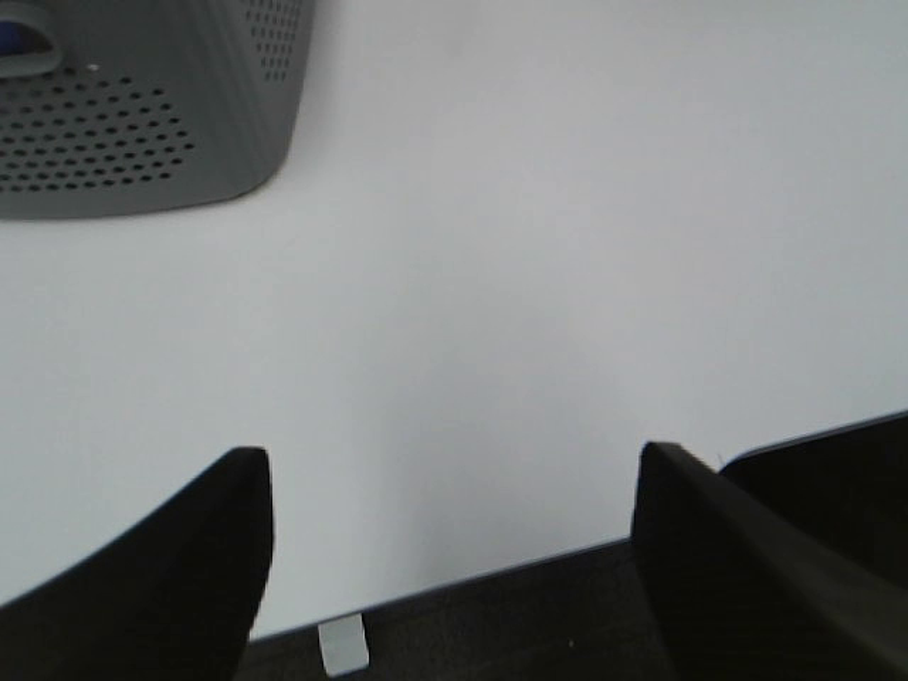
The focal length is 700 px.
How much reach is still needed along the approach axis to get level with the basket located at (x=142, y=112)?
10.2 in
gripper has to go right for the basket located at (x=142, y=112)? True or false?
false
